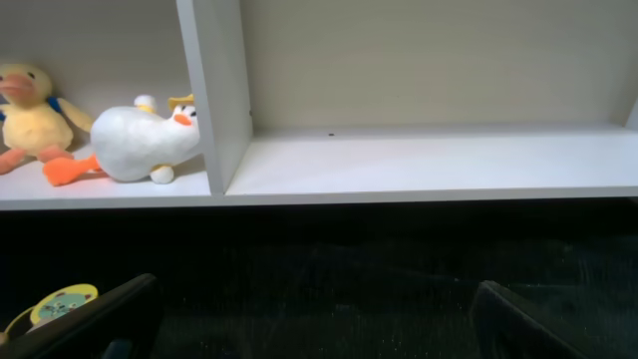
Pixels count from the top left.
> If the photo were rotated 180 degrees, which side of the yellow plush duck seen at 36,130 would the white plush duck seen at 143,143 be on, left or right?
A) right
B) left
B)
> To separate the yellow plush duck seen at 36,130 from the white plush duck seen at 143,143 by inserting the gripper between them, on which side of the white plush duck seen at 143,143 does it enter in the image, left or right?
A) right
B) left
B)
